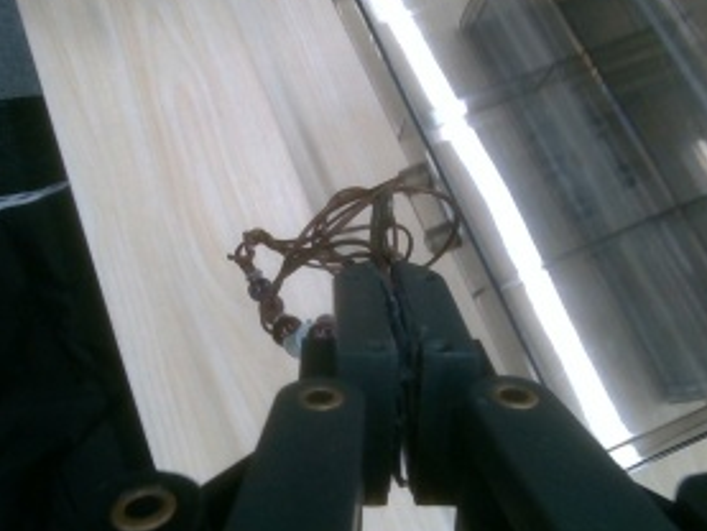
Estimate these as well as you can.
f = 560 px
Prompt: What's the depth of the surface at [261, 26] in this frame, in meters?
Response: Maybe 0.308 meters.

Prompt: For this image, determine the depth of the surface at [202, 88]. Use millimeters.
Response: 293 millimeters from the camera.

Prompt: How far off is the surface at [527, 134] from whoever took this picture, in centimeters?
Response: 30.3 centimeters from the camera.

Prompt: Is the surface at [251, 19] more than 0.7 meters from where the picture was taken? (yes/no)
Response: no

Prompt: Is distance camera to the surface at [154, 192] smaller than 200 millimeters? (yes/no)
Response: no

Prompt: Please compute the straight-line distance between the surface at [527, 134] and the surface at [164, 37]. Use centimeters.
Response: Estimated: 20.4 centimeters.

